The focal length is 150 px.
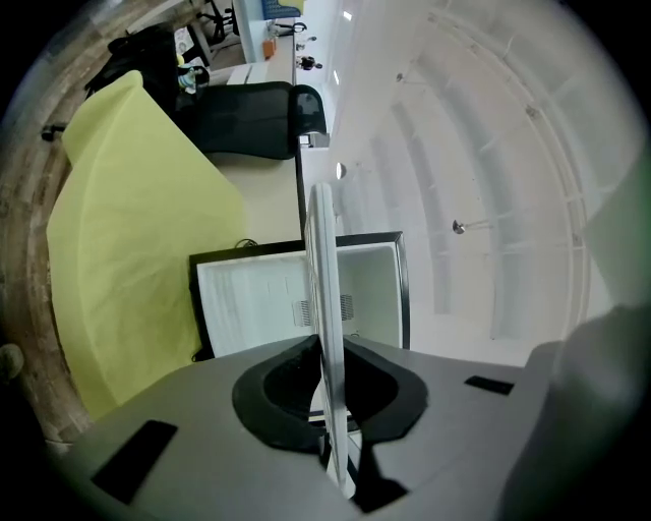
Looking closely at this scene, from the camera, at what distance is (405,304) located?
30.3 cm

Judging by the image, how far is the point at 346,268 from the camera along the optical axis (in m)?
0.507

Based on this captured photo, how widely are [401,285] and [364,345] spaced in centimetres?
25.4

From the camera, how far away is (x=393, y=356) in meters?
0.070

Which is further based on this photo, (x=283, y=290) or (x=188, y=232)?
(x=283, y=290)

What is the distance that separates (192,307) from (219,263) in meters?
0.132

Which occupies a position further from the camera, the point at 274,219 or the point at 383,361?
the point at 274,219

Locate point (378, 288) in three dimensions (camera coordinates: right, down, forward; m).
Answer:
(0.135, 0.073, 0.389)

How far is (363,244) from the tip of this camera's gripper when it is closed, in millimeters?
213

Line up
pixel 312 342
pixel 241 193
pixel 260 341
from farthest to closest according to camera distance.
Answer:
1. pixel 241 193
2. pixel 260 341
3. pixel 312 342

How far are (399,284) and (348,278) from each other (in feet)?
0.712

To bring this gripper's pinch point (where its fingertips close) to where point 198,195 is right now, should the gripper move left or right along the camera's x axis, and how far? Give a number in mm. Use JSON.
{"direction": "left", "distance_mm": 350}

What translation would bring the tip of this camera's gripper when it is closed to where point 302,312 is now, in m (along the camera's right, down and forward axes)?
(-0.091, 0.119, 0.378)

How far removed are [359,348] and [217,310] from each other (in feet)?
1.086

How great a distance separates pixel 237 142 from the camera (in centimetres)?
48.8

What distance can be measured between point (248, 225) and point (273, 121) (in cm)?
49.0

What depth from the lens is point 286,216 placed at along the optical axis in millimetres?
668

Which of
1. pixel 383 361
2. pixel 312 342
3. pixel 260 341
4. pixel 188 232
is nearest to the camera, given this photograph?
pixel 383 361

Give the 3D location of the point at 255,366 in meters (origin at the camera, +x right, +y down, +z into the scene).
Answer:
(-0.035, 0.052, 0.062)

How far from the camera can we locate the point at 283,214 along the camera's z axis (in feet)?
2.182

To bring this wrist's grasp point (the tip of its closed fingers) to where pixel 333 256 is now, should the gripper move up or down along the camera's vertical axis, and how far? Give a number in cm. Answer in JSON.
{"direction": "up", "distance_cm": 5.5}

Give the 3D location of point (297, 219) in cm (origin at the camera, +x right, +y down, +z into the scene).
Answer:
(-13.7, -18.9, 67.6)

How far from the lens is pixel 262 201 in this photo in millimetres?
650

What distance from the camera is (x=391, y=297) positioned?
13.03 inches

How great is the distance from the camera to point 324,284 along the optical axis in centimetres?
8.1

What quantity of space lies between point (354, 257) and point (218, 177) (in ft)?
1.755

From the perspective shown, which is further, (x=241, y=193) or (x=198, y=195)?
(x=241, y=193)
